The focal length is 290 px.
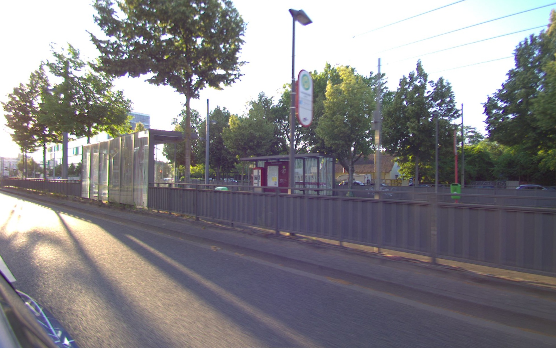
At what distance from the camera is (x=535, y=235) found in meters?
3.25

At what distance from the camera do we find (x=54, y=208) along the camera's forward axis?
14026 mm

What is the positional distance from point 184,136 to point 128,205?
10.3ft

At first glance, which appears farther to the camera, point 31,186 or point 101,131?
point 31,186

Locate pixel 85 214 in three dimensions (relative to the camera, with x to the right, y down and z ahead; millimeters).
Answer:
(-7416, 1597, 11364)

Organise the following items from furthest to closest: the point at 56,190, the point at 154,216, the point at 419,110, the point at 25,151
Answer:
the point at 25,151, the point at 419,110, the point at 56,190, the point at 154,216

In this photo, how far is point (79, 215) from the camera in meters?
11.3

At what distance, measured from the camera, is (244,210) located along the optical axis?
6.39m

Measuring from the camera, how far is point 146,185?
954 centimetres

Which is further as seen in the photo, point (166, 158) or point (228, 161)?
point (228, 161)

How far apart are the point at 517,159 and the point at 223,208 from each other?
4325cm

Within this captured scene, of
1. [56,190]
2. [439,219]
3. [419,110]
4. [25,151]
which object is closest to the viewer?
[439,219]

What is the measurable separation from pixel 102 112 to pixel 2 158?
3293 centimetres

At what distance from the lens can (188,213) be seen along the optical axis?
7934mm

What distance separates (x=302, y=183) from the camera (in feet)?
67.2

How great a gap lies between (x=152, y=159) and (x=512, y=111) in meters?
23.4

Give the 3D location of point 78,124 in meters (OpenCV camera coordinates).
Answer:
(-10.77, -2.59, 15.98)

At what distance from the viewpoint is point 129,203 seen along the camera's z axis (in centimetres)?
1066

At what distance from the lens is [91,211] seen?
1127 cm

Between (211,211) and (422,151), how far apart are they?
2516 cm

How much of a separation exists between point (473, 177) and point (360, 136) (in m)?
36.3

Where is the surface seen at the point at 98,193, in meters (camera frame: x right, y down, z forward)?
(-7.66, 0.89, 12.66)

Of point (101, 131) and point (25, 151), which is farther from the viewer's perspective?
point (25, 151)
